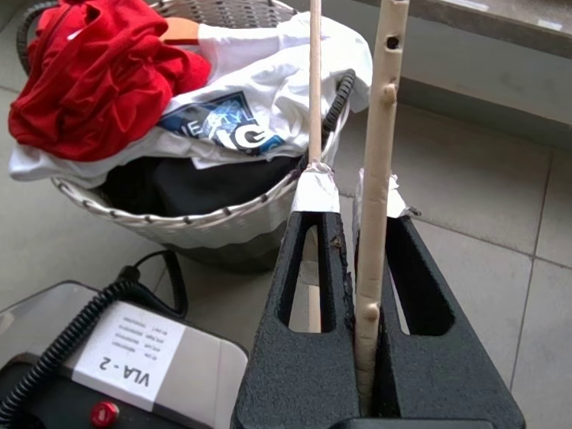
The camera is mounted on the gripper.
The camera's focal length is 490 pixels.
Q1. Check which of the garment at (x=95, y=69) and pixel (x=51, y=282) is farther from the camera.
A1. pixel (x=51, y=282)

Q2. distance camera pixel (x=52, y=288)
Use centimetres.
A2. ~61.0 cm

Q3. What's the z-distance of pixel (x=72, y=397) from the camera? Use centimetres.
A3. ~56.4 cm

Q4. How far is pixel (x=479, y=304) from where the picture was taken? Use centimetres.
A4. ~82.7 cm

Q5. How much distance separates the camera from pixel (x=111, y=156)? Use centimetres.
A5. ~59.1 cm

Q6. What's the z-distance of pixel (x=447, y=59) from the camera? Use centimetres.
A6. ~83.7 cm

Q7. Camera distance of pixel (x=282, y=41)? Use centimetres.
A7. ~61.3 cm

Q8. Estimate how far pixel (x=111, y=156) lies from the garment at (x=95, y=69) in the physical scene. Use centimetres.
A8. ~11.2 cm

